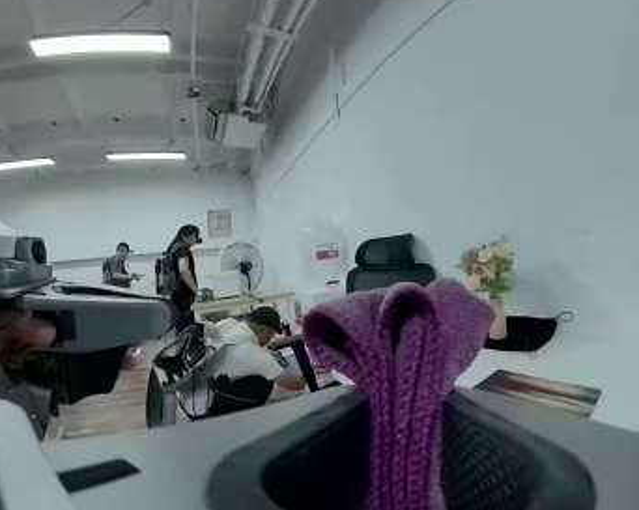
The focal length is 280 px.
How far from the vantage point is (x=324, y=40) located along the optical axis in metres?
2.136

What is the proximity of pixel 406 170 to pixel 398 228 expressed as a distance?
0.965 feet

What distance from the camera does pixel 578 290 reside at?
56.4 centimetres

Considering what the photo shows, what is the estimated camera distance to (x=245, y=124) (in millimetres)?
3314

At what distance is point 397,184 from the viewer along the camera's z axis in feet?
4.417

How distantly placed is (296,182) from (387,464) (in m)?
2.962

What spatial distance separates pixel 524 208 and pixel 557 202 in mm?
117

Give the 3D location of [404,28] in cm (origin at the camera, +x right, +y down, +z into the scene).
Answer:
(35.9, -117.5, 117.0)

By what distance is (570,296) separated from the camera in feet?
1.927

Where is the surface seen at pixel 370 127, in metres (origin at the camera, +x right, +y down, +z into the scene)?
(0.268, -0.739, 1.537)

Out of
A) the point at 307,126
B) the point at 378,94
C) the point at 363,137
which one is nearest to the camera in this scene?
the point at 378,94

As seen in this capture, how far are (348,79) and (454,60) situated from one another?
3.270 feet

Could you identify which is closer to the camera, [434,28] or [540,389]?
[540,389]

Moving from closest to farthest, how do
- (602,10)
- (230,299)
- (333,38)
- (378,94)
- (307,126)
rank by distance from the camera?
1. (602,10)
2. (378,94)
3. (333,38)
4. (307,126)
5. (230,299)

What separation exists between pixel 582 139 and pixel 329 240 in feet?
5.226

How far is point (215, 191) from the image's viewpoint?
5240 millimetres

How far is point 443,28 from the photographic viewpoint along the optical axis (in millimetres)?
933

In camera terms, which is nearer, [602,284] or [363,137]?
[602,284]

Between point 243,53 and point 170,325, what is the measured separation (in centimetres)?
311.7

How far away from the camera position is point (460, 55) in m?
0.873

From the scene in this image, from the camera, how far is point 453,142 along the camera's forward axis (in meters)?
0.972

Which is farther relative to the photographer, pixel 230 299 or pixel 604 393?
pixel 230 299

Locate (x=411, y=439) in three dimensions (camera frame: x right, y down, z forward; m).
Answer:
(0.029, 0.068, 0.088)
